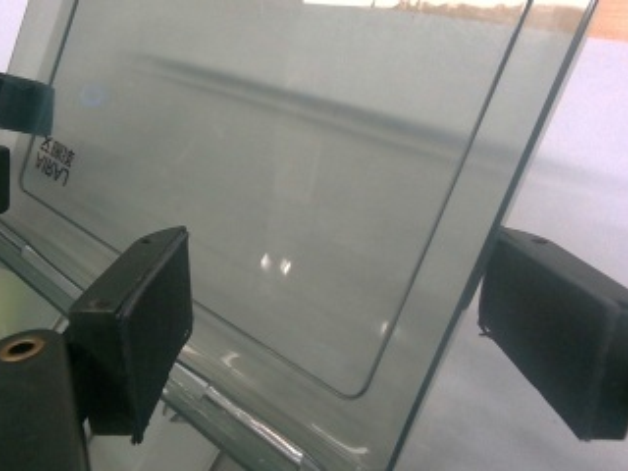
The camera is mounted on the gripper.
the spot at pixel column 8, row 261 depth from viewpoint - 14.8cm.
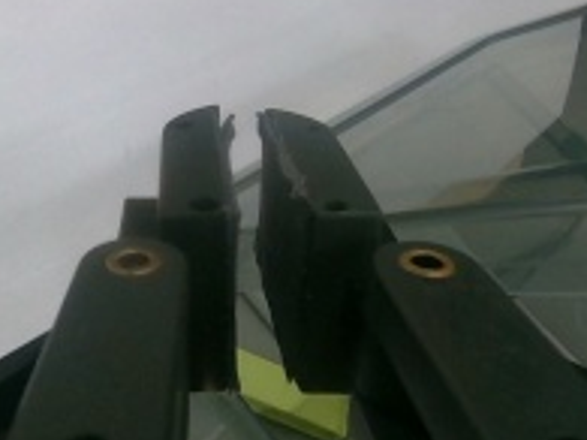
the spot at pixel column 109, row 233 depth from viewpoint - 20.7cm.
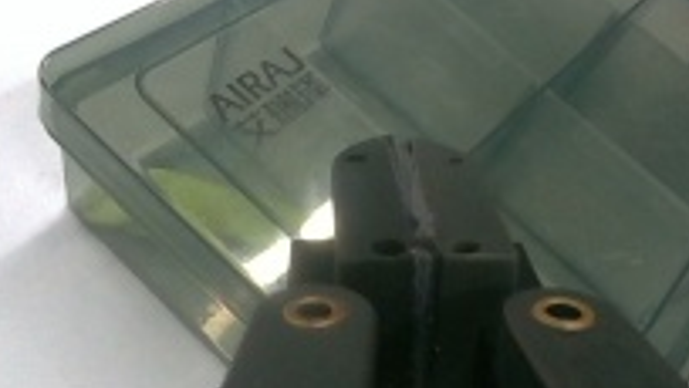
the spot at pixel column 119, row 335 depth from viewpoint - 16.2cm.
